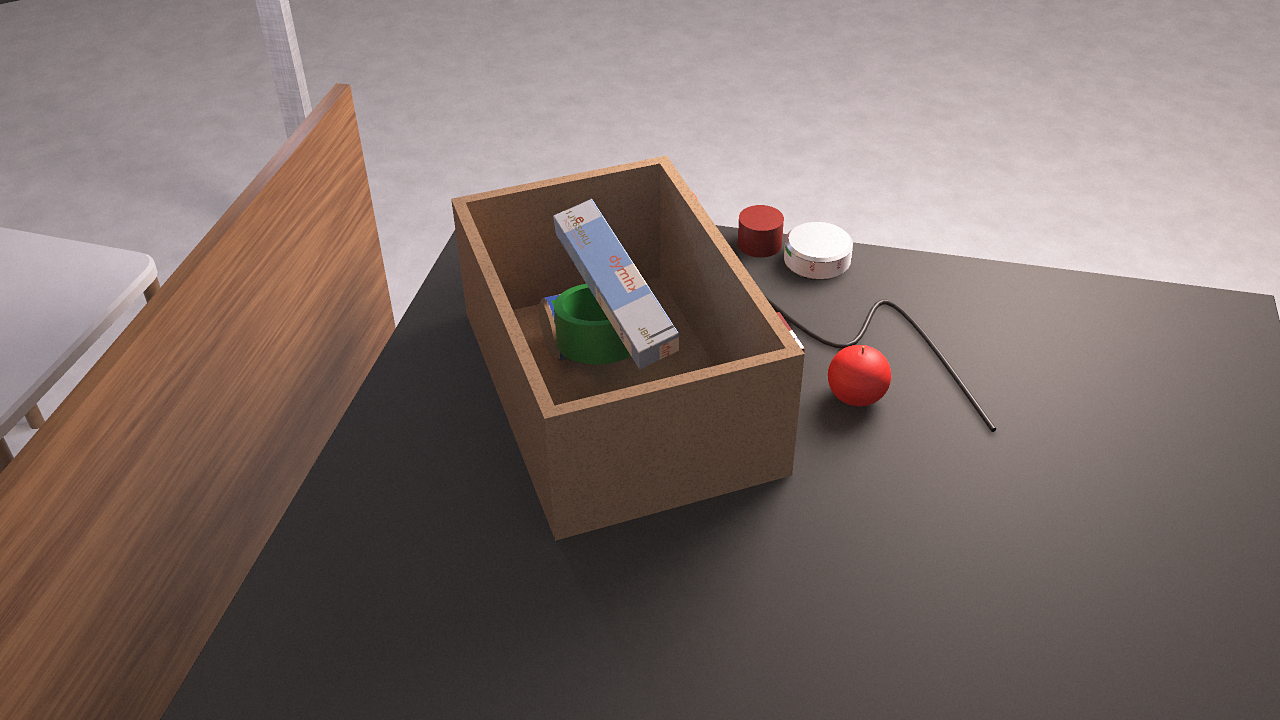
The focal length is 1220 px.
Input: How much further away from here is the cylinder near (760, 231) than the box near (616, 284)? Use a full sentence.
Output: In this image, the cylinder near (760, 231) is behind the box near (616, 284) by roughly 0.29 metres.
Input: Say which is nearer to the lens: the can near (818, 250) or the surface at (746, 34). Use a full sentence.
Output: Checking the can near (818, 250) against the surface at (746, 34), the one with less depth is the can near (818, 250).
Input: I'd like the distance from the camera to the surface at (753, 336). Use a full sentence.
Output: Along the camera's viewing axis, the surface at (753, 336) is 1.26 metres out.
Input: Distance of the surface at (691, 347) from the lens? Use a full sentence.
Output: Looking through the camera, the surface at (691, 347) is about 1.44 metres away.
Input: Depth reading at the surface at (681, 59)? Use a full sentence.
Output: Measured from the camera, the surface at (681, 59) is 3.40 metres away.
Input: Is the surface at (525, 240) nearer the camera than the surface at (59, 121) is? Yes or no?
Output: Yes
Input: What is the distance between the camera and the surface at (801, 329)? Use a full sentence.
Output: The depth at the surface at (801, 329) is 1.46 metres.
